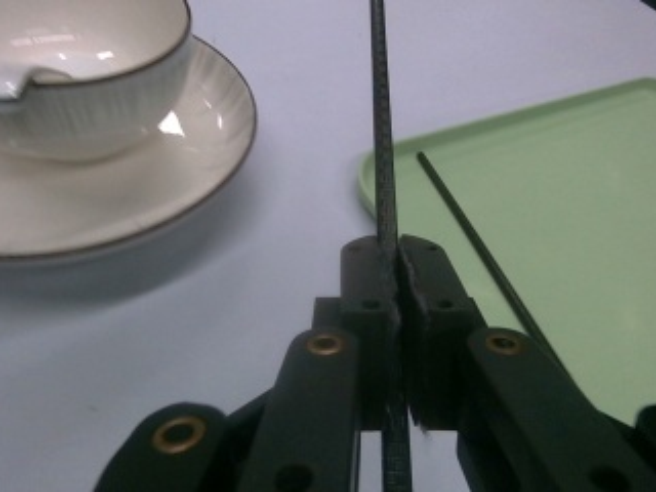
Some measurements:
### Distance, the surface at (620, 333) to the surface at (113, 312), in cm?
about 25.2 cm

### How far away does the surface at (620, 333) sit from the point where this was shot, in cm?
about 23.2 cm

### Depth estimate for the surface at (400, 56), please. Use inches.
about 14.3 in

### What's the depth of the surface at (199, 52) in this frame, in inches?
about 10.5 in

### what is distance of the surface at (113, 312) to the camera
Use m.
about 0.191 m

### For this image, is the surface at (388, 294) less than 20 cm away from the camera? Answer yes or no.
yes

